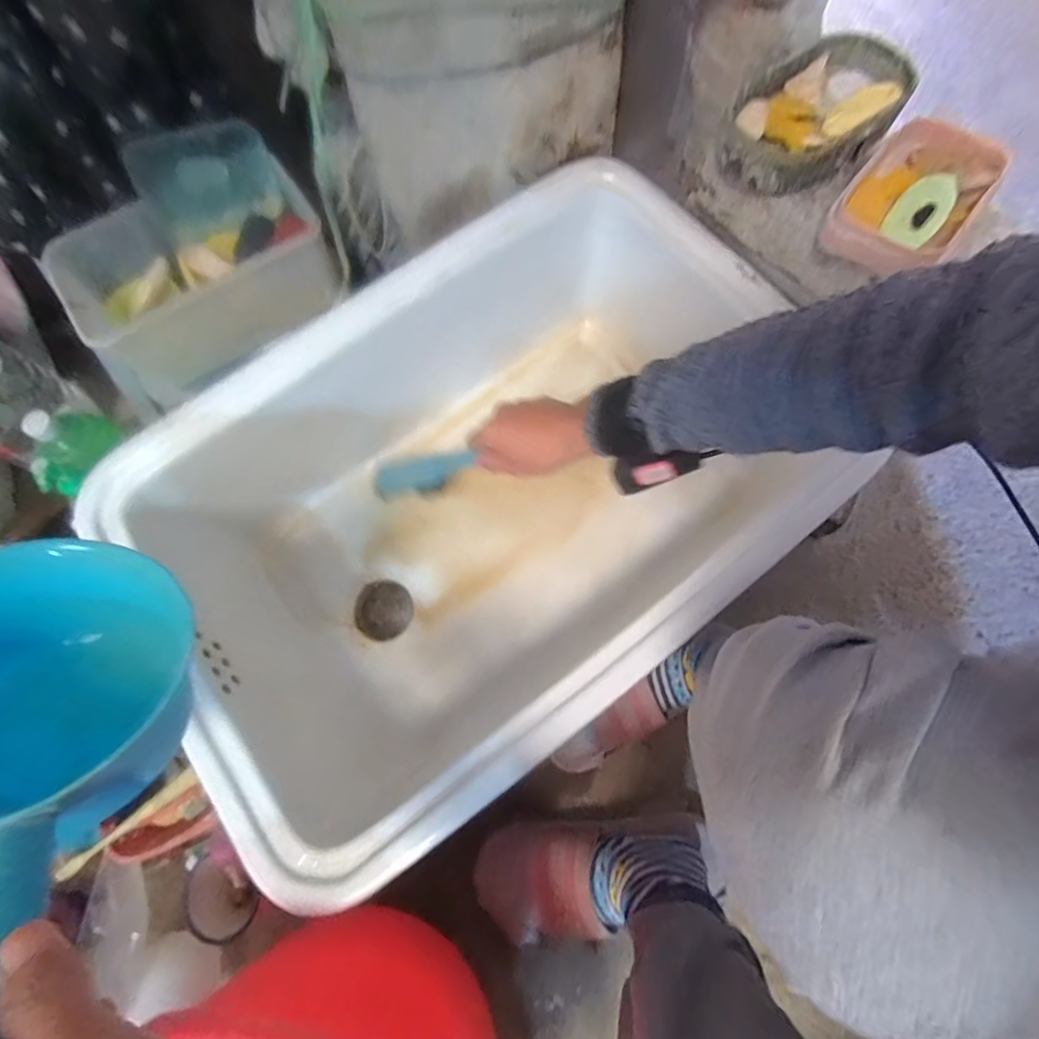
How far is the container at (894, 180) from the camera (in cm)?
37.6
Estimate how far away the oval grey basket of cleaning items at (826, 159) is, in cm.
40.3
